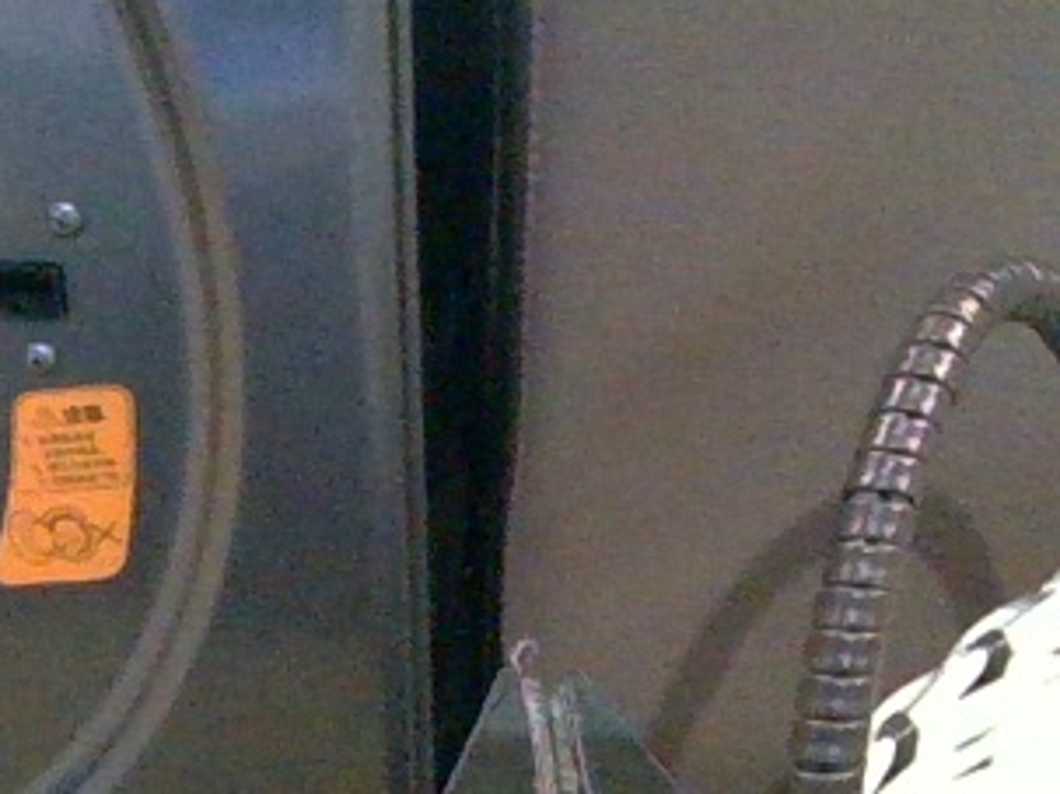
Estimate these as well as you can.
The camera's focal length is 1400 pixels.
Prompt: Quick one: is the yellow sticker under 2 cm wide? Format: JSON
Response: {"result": false}

